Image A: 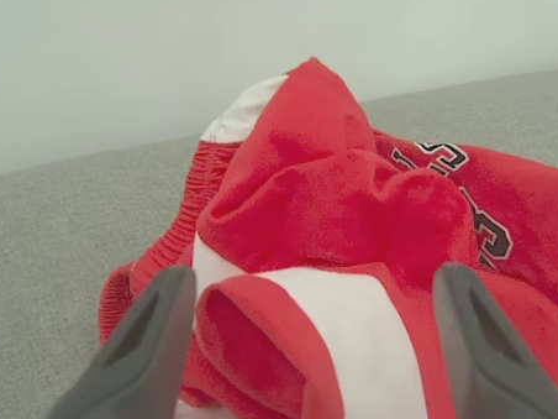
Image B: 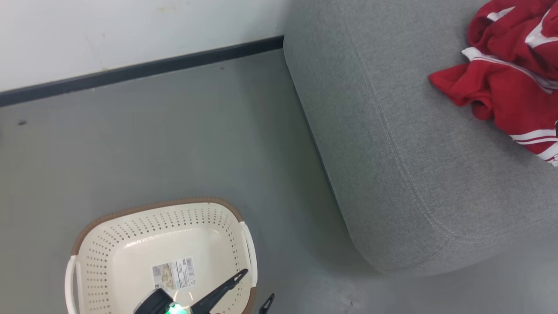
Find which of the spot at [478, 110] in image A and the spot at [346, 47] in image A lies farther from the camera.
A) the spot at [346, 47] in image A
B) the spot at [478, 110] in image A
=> A
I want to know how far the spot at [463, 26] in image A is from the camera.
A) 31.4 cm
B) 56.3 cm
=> B
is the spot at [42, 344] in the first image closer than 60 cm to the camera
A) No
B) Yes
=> B
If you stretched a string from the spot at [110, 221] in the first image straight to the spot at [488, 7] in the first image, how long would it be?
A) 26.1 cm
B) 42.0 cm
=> B
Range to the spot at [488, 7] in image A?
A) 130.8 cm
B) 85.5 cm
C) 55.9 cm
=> C
